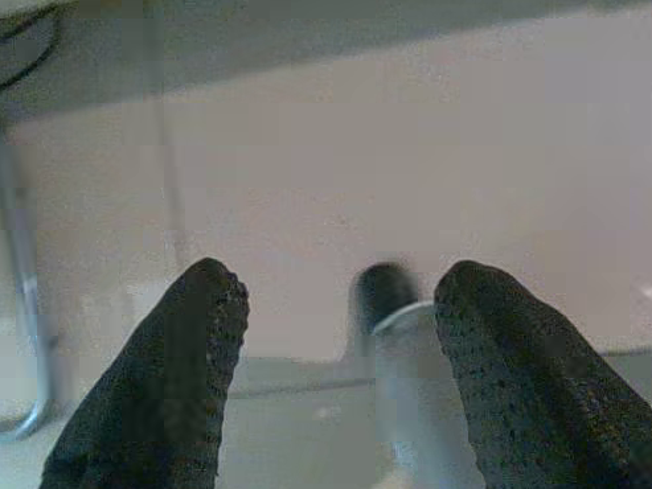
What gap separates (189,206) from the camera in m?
0.660

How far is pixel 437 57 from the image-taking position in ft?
2.037

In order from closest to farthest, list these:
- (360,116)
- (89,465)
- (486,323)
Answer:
(89,465) < (486,323) < (360,116)

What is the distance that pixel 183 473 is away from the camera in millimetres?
65

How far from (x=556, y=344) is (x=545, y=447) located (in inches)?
0.57

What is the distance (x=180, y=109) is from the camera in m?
0.656

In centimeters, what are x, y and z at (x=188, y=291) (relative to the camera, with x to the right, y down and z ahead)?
(-2.3, 0.8, 8.7)

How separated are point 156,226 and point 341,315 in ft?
0.841

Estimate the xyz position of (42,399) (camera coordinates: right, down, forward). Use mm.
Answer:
(-349, 192, 635)

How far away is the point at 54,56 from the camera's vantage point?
660 mm

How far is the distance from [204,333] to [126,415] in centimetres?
1.8

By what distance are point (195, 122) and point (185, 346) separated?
24.45 inches

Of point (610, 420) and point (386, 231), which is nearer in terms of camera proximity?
point (610, 420)

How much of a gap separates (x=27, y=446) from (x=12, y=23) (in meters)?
0.528

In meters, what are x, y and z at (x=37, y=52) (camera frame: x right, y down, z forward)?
(-0.362, -0.242, 0.653)

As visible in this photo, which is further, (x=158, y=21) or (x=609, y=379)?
(x=158, y=21)

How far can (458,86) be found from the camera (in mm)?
619

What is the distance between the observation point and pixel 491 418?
0.262ft

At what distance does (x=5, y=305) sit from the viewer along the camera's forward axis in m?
0.659

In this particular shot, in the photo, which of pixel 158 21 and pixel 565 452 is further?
pixel 158 21

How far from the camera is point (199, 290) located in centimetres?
8.7

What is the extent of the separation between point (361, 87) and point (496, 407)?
0.593 metres

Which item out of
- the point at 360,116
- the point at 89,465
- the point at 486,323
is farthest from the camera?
the point at 360,116
